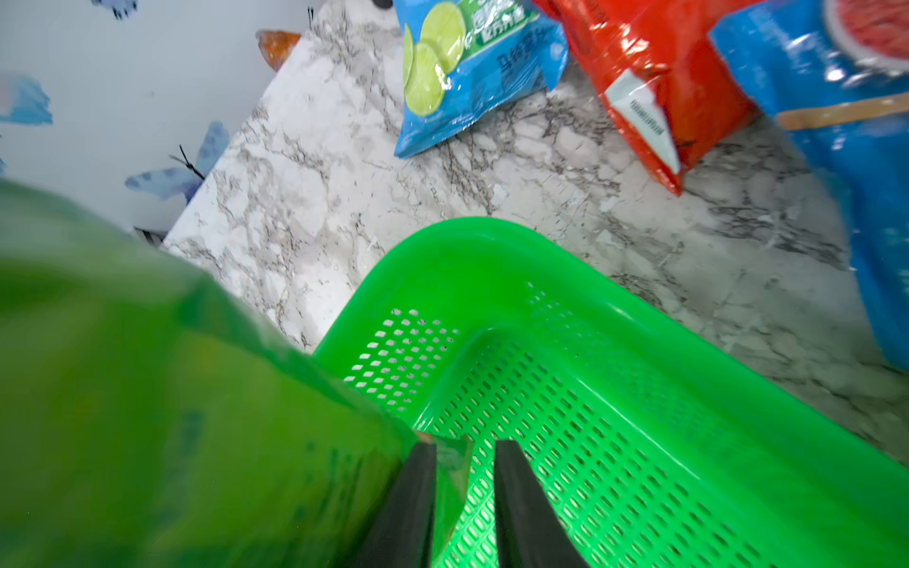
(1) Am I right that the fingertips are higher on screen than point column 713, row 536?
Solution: Yes.
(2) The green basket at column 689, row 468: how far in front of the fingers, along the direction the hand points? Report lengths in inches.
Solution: Looks like 2.0 inches.
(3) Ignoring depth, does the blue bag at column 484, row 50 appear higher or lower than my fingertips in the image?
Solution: In the image, the blue bag at column 484, row 50 appears higher than the fingertips.
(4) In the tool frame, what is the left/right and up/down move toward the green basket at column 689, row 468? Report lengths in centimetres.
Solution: The gripper should go 12.6 centimetres to the right and 7.5 centimetres down.
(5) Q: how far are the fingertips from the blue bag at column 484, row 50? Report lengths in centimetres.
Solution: 23.0 centimetres in a straight line.
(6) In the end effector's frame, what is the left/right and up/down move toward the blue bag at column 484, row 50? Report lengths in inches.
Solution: The sideways and vertical offset from the gripper's axis to the blue bag at column 484, row 50 is 0.6 inches to the right and 4.8 inches up.
